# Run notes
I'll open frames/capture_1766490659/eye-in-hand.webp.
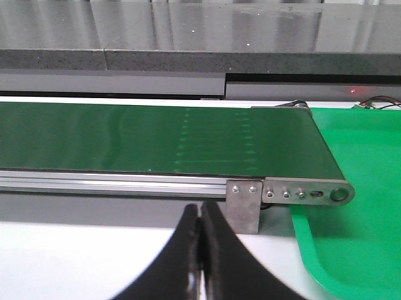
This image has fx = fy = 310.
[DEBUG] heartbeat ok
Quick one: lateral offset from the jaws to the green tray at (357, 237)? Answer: right: 0.154 meters
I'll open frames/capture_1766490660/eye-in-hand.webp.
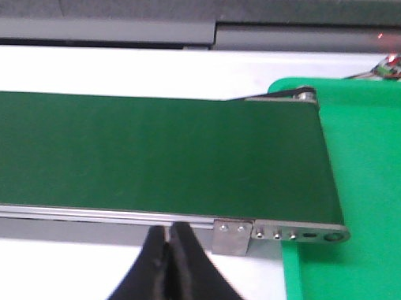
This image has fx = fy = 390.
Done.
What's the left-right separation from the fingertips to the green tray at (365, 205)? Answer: right: 0.207 meters
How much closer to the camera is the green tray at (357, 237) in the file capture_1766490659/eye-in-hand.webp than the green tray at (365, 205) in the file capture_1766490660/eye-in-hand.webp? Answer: 0.105 meters
